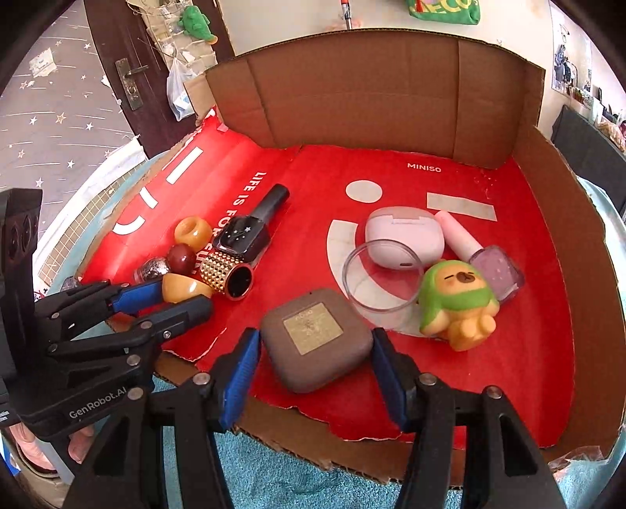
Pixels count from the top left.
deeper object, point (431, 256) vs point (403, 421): Point (431, 256)
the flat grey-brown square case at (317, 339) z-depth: 10.7 centimetres
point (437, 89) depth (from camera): 14.9 centimetres
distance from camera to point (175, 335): 11.4 centimetres
